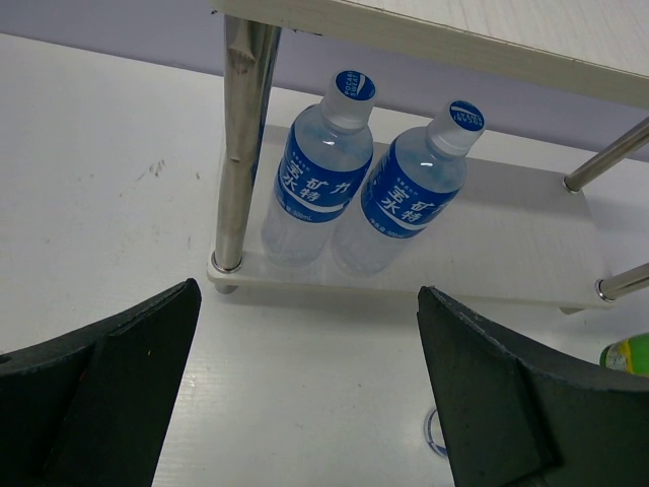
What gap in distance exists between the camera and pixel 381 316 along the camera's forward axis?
472 millimetres

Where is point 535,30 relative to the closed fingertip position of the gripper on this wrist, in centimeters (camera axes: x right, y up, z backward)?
(9.6, 10.9, -1.7)

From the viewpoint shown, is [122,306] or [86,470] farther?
[122,306]

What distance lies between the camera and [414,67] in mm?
557

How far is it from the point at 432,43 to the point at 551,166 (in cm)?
61.3

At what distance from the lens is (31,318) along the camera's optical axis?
0.380 m

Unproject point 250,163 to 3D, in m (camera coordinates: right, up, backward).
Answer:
(-0.043, 0.050, -0.240)

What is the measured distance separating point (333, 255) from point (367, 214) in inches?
3.68

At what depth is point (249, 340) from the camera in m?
0.422

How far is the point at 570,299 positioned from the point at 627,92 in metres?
0.358

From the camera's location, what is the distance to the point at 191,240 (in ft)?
1.487

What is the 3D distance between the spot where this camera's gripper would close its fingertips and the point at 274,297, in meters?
0.307

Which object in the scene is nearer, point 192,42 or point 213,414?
point 213,414

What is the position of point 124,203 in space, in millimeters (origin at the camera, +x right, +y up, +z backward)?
(-228, 49, -452)

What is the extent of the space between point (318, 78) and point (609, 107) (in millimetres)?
459

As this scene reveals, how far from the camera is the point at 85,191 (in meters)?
0.447

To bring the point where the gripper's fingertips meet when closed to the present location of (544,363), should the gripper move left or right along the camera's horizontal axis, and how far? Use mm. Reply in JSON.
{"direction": "right", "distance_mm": 50}

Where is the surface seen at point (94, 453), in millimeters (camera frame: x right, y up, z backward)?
(-48, -44, -83)

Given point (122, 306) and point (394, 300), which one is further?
point (394, 300)

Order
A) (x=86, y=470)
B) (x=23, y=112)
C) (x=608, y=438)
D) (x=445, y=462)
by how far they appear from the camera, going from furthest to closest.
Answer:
(x=23, y=112)
(x=445, y=462)
(x=86, y=470)
(x=608, y=438)

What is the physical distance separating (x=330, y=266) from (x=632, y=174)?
656 millimetres

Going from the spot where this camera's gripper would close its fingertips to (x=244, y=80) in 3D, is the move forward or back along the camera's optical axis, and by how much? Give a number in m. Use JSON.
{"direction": "forward", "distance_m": 0.031}

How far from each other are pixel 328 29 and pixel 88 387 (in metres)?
0.142

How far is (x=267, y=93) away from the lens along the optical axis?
7.76 inches

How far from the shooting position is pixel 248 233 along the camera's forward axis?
39.9 cm

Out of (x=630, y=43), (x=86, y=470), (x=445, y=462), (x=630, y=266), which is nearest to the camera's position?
(x=86, y=470)

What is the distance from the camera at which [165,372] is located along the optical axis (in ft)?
0.389
